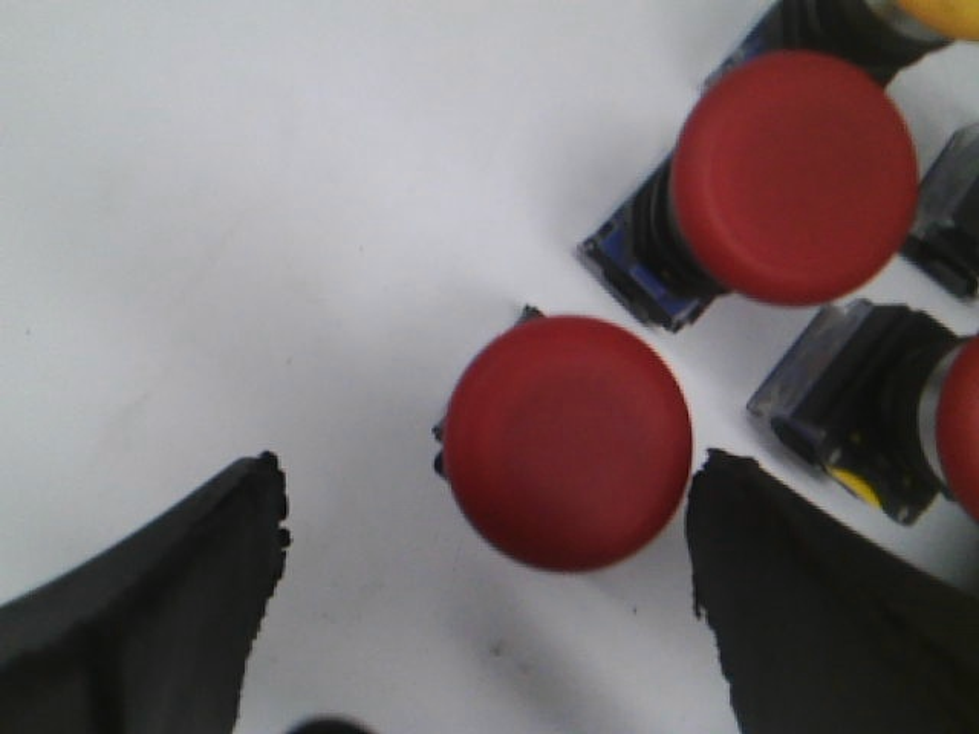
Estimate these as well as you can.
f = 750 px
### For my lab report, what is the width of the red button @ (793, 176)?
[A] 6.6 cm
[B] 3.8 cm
[B]

